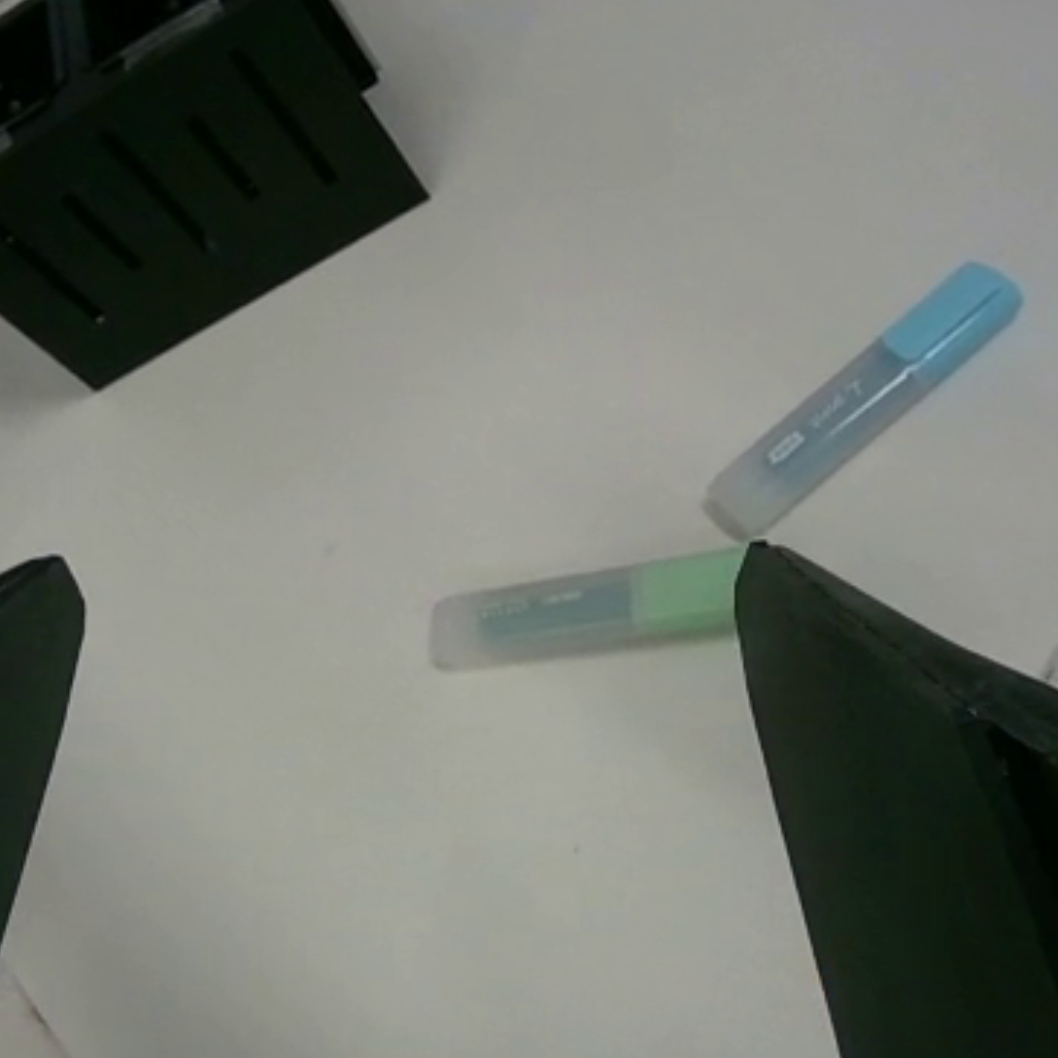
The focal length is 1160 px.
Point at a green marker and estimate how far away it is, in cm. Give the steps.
Position in the image: (657, 601)
Endpoints: (584, 575), (594, 647)
Apparent span = √((594 - 584)² + (647 - 575)²) = 73 px
True span ≈ 2.3 cm
Depth = focal length × true span / apparent span = 1160 × 2.3 / 73 = 36.5 cm
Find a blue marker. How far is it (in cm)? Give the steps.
Position in the image: (974, 304)
Endpoints: (718, 524), (1006, 277)
Apparent span = √((1006 - 718)² + (524 - 277)²) = 379 px
True span ≈ 11.8 cm
Depth = focal length × true span / apparent span = 1160 × 11.8 / 379 = 36.1 cm
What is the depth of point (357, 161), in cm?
48.7
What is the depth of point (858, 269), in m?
0.401
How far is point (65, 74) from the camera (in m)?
0.443
